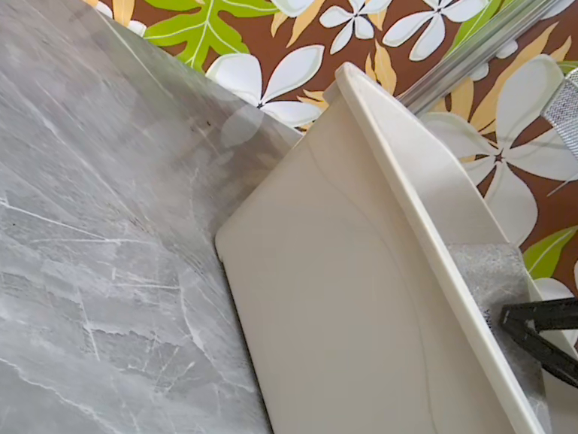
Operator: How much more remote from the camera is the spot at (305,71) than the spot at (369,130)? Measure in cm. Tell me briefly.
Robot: I'd say 43.5 cm.
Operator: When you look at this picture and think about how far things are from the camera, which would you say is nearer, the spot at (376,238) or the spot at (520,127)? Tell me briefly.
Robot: The spot at (376,238) is closest.
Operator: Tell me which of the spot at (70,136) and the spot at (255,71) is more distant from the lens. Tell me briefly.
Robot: The more distant is the spot at (255,71).
